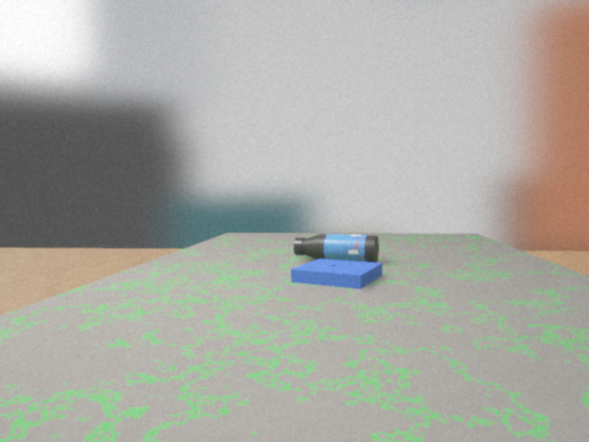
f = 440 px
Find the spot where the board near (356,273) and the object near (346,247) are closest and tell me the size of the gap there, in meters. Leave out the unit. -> 0.062
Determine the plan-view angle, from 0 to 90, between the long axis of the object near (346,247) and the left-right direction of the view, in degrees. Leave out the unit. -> 21
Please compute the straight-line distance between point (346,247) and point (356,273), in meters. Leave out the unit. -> 0.157
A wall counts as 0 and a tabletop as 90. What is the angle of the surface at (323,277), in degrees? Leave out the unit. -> 1
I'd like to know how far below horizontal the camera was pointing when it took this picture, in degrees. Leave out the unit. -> 4
